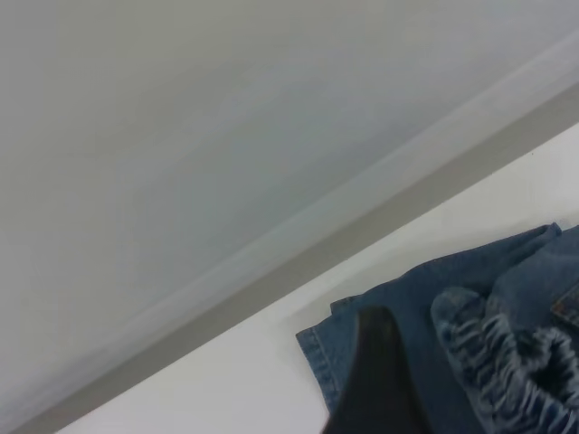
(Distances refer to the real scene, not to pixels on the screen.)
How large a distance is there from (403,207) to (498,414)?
214 millimetres

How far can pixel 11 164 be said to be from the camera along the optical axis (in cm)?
54.2

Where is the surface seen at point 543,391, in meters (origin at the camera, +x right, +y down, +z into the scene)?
(0.207, 0.140, 0.468)

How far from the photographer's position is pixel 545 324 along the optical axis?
487mm

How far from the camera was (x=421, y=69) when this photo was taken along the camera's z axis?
558mm

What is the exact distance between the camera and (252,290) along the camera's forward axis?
591 mm

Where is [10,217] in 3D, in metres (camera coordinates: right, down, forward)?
(-0.286, -0.006, 0.562)

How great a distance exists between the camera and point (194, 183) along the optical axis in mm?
564

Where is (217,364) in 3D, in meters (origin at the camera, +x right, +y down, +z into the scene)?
(-0.078, 0.141, 0.555)

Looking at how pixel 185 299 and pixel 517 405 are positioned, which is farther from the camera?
pixel 185 299

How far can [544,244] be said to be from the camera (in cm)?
51.5

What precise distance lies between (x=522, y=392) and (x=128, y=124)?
43.2cm

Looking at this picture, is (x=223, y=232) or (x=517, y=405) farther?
(x=223, y=232)

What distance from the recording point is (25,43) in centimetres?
50.6

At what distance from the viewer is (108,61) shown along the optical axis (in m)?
0.517

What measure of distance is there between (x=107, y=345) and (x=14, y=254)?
0.134 meters

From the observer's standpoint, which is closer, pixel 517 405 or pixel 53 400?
pixel 517 405

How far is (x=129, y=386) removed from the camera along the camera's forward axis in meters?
0.582

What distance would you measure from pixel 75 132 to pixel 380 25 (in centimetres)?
31.2

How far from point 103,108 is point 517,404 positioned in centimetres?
45.7

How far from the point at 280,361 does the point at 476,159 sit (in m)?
0.283
